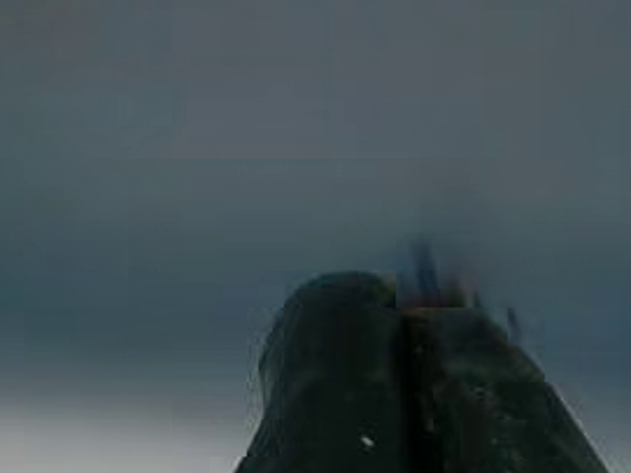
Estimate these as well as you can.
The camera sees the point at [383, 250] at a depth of 13.4 inches.
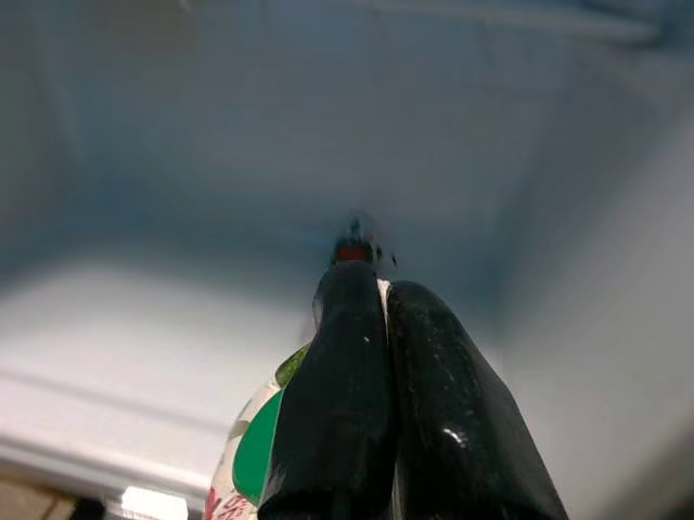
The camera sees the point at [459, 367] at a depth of 2.5 inches.
